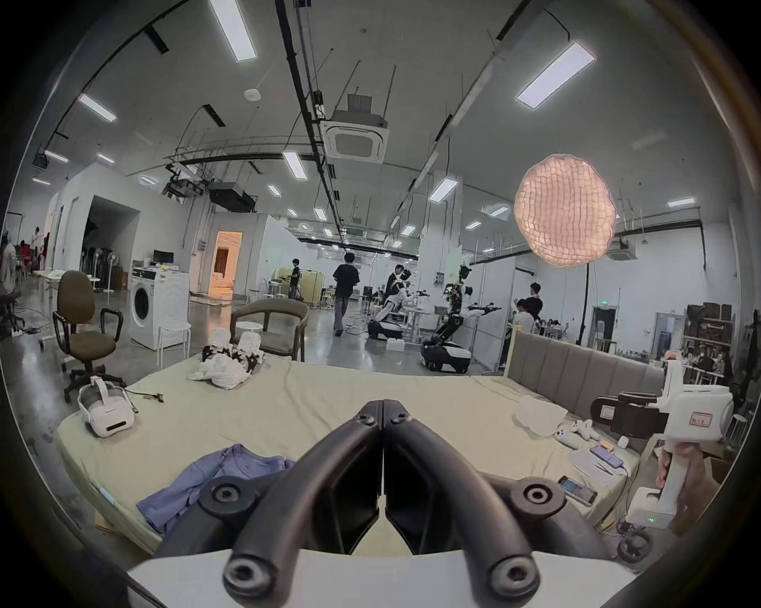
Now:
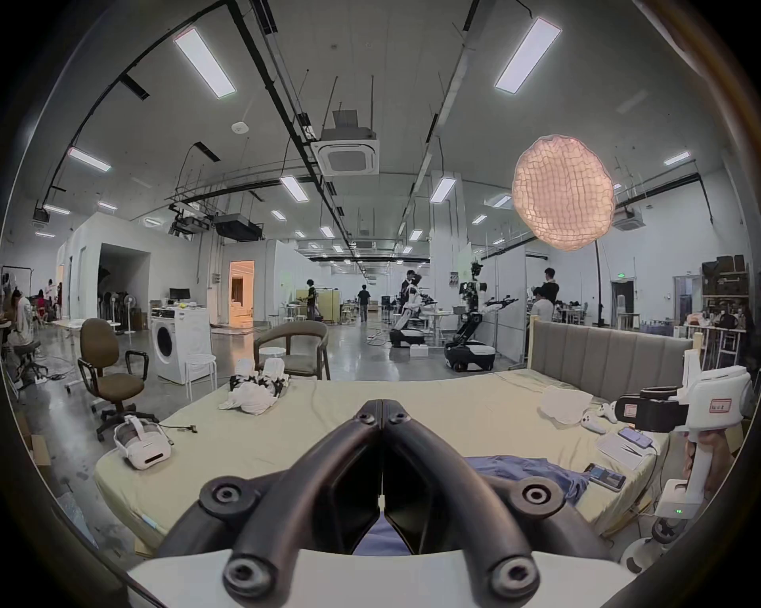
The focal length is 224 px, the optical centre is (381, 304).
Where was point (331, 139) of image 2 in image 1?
[341, 121]
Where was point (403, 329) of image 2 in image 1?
[382, 321]
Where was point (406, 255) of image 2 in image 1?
[395, 249]
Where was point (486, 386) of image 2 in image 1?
[463, 389]
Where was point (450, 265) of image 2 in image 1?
[437, 265]
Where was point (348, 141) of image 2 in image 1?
[358, 126]
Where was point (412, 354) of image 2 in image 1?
[388, 347]
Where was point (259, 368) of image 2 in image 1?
[234, 342]
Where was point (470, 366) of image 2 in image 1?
[444, 366]
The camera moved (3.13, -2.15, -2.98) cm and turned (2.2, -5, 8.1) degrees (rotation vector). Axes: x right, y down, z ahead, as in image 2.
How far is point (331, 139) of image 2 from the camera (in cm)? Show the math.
Same point in image 1: (341, 121)
Lens distortion: too large to triangulate
Estimated depth ≈ 270.3 cm
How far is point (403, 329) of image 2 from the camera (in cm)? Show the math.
Same point in image 1: (382, 321)
Lens distortion: small
With the camera's turn undone = (382, 321) rotated by (-2.2, 5, -8.1) degrees = (405, 328)
Disparity in x = 405 - 403 = 2 px, too small to triangulate
Estimated depth ≈ 465.6 cm
